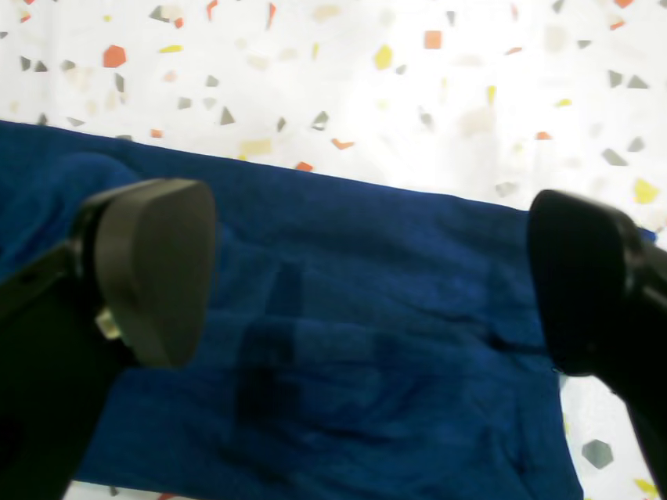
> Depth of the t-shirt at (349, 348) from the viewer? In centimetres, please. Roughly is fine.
22
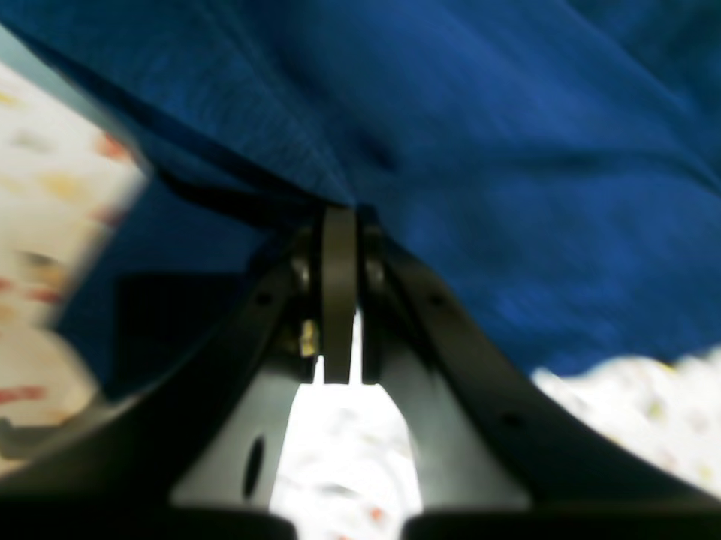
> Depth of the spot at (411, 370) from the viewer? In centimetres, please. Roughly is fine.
8
